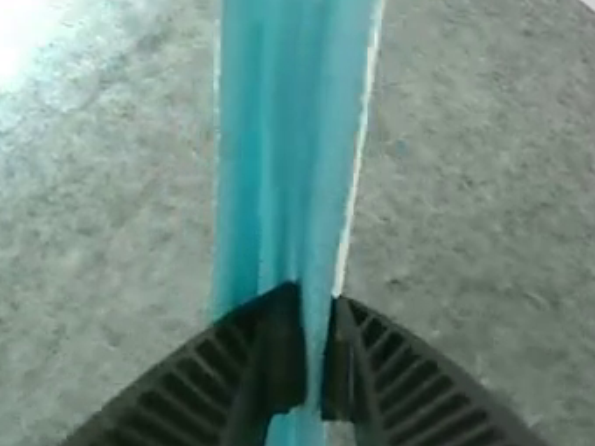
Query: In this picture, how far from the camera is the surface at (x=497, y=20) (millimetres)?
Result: Depth: 387 mm.
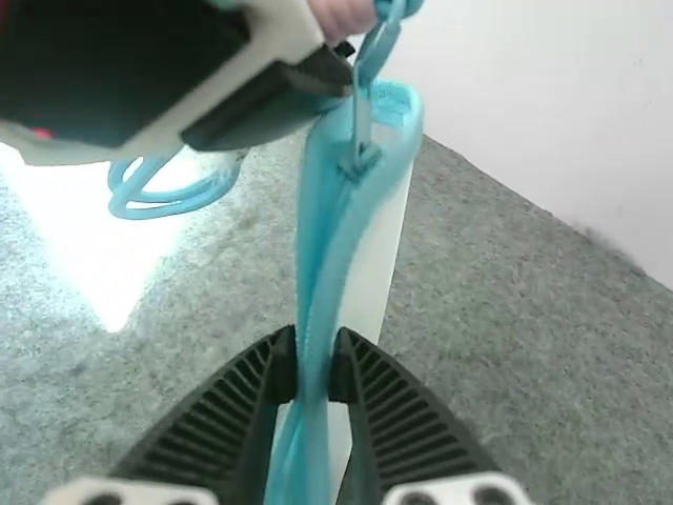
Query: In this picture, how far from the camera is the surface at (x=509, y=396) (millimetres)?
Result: Depth: 291 mm.
